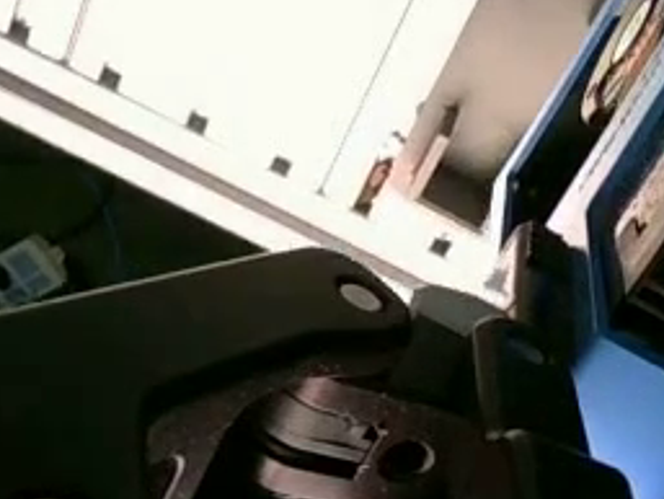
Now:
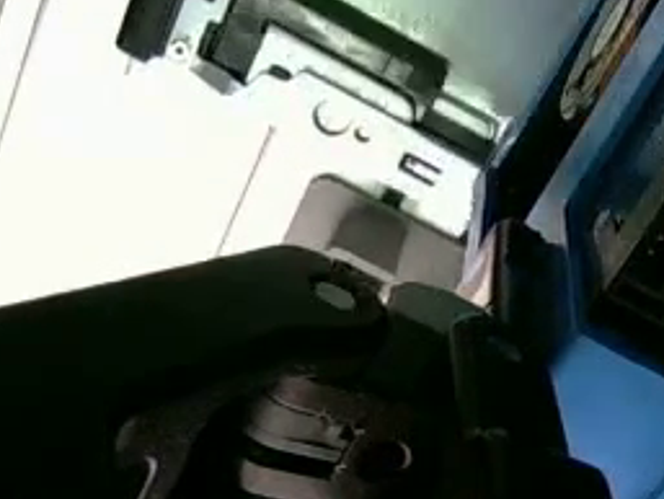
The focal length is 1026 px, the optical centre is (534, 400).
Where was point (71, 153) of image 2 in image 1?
out of view
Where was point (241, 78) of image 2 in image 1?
out of view
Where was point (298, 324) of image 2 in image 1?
on the gripper
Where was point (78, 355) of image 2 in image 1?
on the gripper
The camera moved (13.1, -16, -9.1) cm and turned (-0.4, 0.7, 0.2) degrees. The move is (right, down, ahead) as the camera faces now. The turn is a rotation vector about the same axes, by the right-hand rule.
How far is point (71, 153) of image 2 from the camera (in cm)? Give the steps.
In image 1: out of view, so can't triangulate
Depth ≈ 44.9 cm
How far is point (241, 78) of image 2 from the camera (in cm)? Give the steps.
In image 1: out of view, so can't triangulate
Depth ≈ 26.5 cm
